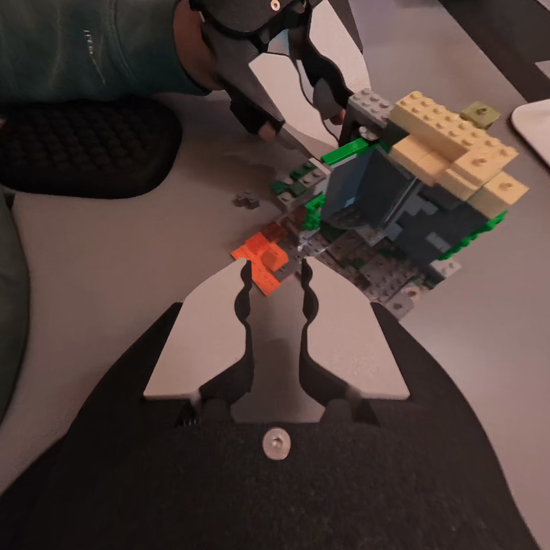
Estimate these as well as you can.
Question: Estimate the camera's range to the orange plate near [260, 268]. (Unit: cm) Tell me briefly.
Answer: The distance between the lens and the orange plate near [260, 268] is 19.7cm.

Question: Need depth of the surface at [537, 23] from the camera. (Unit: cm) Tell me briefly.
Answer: From the lens, the surface at [537, 23] is about 32.5cm away.

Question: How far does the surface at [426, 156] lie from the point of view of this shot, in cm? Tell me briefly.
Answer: Along the camera's viewing axis, the surface at [426, 156] is 12.9cm out.

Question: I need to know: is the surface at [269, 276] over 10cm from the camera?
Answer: Yes

